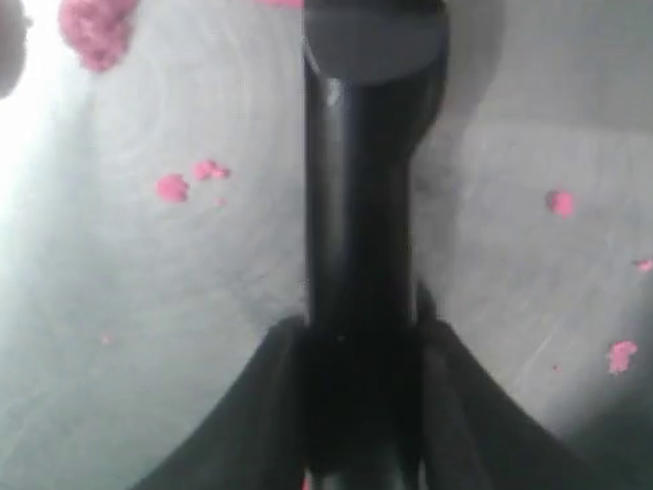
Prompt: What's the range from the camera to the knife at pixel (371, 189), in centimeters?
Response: approx. 10.0 centimeters

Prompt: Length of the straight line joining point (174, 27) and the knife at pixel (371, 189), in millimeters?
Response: approx. 39 millimeters

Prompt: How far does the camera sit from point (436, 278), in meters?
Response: approx. 0.121 meters

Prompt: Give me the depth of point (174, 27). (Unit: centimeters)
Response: approx. 10.1 centimeters

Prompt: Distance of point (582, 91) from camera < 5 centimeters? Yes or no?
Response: no

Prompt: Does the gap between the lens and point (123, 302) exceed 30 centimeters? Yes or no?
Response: no

